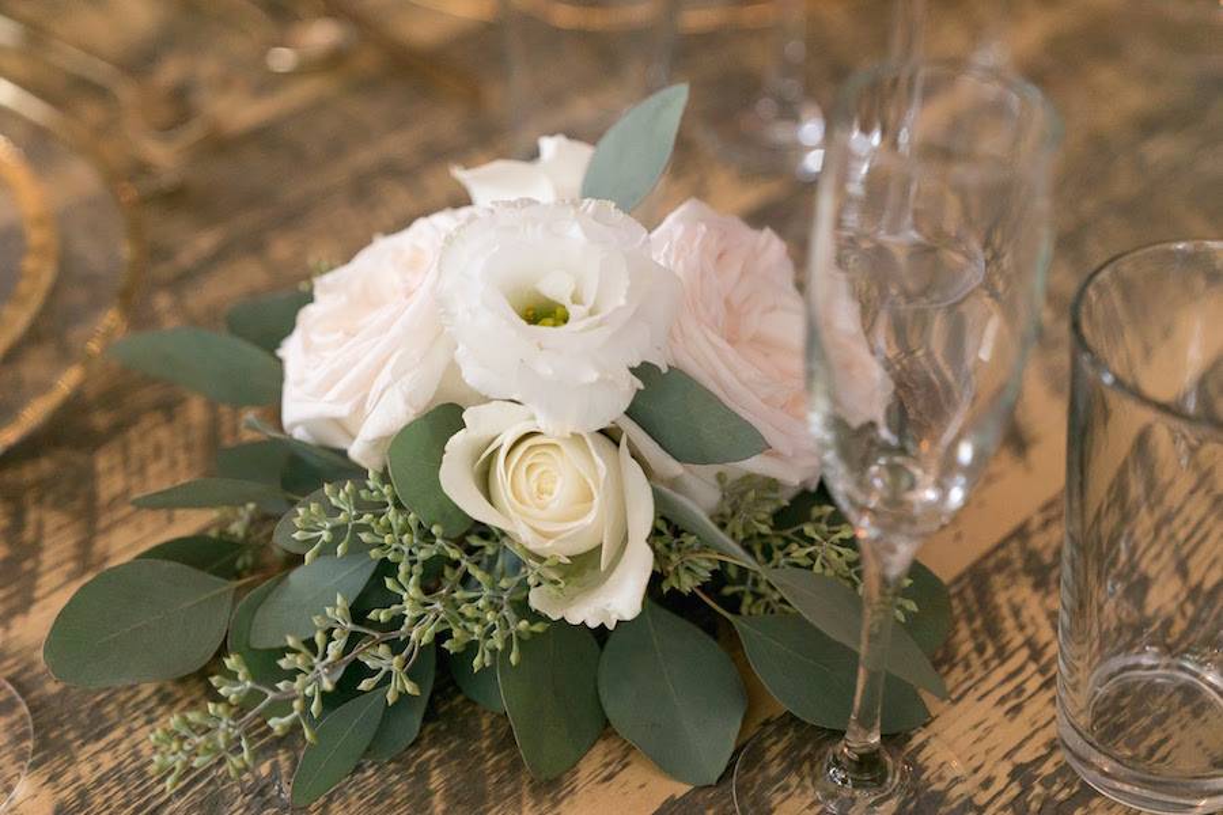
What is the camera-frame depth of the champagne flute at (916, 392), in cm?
68.3
